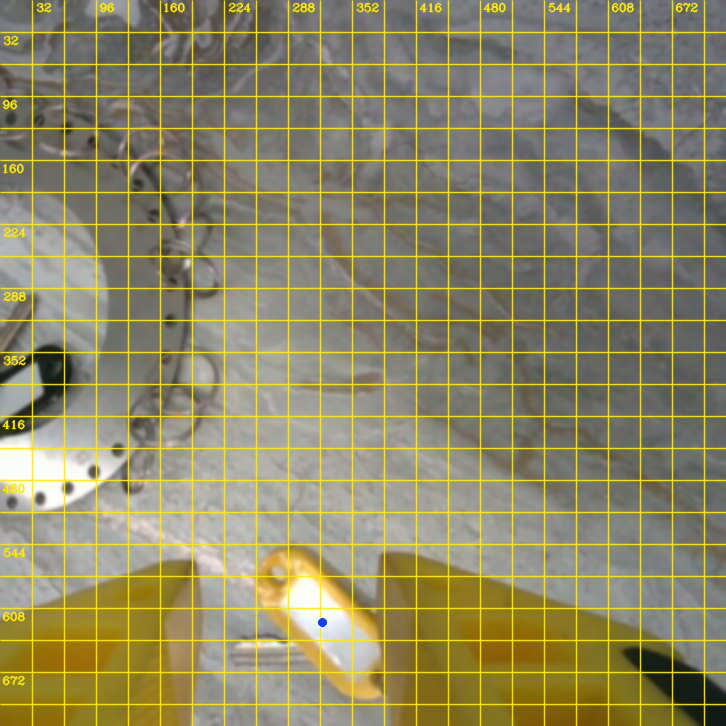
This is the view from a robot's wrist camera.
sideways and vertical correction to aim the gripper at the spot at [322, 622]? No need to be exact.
0 inches to the right and 3 inches down
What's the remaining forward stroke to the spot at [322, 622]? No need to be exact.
2 inches
